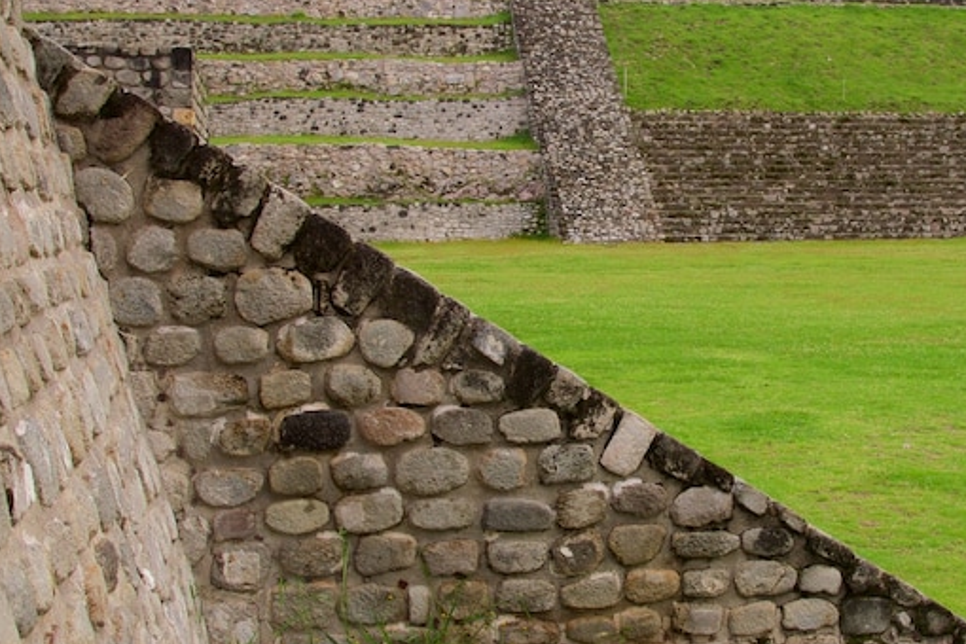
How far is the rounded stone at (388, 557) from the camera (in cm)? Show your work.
Endpoints: (353, 559), (416, 547)
Physical size ≈ 20.6 cm
Size in pixels = √((416 - 353)² + (559 - 547)²) = 64 px
Focal length ≈ 1460 px
Distance from the camera = focal length × physical size / size in pixels = 1460 × 20.6 / 64 = 469.9 cm
